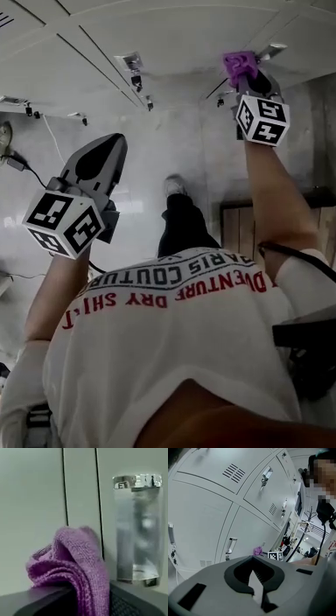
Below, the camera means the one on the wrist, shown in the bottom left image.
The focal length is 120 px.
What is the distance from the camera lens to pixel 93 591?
0.273 feet

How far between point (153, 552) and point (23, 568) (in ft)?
0.476

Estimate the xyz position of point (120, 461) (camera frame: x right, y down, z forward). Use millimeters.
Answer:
(31, -59, 88)

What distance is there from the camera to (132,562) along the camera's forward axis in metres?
0.104

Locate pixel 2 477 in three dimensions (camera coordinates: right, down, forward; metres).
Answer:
(-0.098, -0.062, 0.121)

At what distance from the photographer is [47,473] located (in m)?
0.106

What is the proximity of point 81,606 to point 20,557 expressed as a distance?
0.095 meters

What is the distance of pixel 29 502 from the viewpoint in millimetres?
118

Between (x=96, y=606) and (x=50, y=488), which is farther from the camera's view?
(x=50, y=488)

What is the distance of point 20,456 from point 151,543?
0.160m

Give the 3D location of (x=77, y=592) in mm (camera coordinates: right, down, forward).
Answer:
(-6, 46, 87)

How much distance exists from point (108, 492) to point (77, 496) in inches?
1.09

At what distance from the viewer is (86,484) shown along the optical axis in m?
0.100

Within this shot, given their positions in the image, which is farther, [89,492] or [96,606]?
[89,492]

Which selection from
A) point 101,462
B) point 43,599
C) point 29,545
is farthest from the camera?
point 29,545

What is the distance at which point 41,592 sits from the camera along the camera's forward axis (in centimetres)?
8.3

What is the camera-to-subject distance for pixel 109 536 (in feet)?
0.343

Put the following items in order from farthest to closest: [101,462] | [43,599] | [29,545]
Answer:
[29,545], [101,462], [43,599]

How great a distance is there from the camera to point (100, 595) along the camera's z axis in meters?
0.082

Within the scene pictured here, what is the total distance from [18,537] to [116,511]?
110 mm

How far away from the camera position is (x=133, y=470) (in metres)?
0.087

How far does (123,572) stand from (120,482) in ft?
0.269

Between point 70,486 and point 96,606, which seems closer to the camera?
point 96,606
